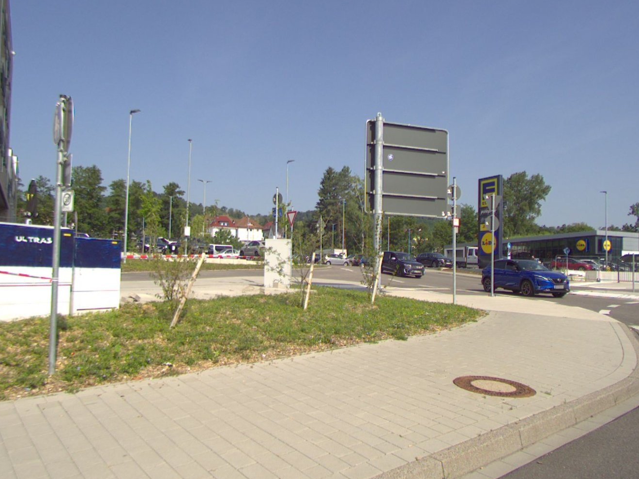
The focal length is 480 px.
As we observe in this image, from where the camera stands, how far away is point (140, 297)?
30.5 ft

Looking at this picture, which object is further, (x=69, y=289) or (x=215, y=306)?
(x=215, y=306)

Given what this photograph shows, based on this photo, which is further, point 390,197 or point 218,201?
point 390,197

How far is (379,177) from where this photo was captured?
1532cm

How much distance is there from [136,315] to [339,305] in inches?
166

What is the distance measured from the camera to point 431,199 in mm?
16359

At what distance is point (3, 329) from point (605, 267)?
173 ft

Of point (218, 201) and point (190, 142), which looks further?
point (190, 142)

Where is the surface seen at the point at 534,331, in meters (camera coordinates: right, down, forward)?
(3.66, 1.52, 8.46)

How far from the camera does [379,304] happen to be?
10.9m

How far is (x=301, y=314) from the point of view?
28.2ft

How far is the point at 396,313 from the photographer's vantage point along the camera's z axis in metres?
9.24

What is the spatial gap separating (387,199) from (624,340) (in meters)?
8.50

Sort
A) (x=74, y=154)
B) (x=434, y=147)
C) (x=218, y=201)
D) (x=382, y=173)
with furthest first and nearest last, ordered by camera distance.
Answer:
(x=434, y=147), (x=382, y=173), (x=218, y=201), (x=74, y=154)

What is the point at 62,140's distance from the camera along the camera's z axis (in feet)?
15.4

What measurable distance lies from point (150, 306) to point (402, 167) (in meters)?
10.3

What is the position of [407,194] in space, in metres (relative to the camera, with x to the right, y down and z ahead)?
(2.89, -1.41, 16.07)

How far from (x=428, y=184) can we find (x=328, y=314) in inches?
348

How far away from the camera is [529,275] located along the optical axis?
21.5 meters

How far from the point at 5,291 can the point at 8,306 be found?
23cm

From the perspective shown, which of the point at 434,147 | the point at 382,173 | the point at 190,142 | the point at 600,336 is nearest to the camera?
the point at 600,336

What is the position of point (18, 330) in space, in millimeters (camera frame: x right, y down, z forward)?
(-3829, 1114, 5877)

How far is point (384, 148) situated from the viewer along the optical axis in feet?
52.0
